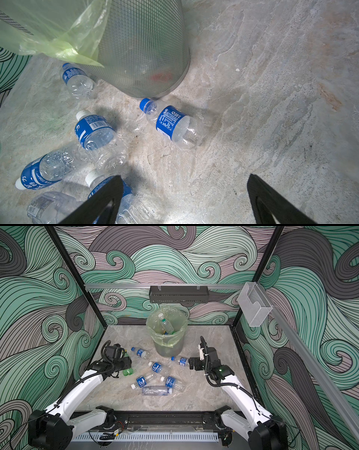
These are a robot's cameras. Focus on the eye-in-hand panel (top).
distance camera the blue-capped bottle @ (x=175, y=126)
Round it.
9 in.
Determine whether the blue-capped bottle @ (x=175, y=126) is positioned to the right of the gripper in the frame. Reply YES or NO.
NO.
